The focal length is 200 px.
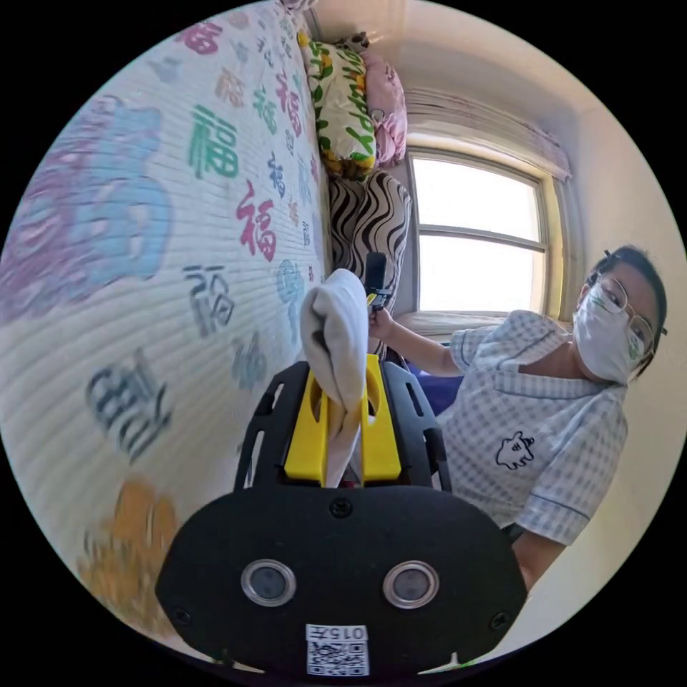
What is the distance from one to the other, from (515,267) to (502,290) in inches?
10.86

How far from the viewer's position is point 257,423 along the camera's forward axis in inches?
3.00

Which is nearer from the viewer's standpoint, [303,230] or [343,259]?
[303,230]

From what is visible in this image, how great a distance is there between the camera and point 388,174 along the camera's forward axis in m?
0.753

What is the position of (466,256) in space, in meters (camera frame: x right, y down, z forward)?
(0.974, -0.762, 1.353)

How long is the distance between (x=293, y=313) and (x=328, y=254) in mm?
575

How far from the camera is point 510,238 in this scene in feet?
4.006

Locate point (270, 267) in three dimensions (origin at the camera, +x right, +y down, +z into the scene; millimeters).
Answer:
(-114, -124, 272)

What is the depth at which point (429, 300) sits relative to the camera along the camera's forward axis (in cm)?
146.7

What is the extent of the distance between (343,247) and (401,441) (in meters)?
1.028

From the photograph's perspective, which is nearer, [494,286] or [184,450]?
[184,450]

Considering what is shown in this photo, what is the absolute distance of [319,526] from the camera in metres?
0.041

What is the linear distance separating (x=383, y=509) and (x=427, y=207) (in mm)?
1764

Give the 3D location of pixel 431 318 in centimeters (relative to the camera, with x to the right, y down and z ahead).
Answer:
(57.7, -21.3, 127.2)

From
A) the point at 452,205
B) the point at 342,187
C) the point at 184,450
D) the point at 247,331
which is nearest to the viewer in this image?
the point at 184,450

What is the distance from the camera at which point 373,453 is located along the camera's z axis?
0.067 metres

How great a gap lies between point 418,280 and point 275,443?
1430mm

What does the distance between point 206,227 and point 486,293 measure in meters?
1.894

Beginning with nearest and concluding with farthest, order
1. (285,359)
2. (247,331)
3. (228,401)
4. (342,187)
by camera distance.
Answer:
(228,401), (247,331), (285,359), (342,187)

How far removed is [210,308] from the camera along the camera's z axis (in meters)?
0.158

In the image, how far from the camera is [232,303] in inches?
7.54

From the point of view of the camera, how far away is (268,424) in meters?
0.076

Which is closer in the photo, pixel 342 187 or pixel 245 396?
pixel 245 396
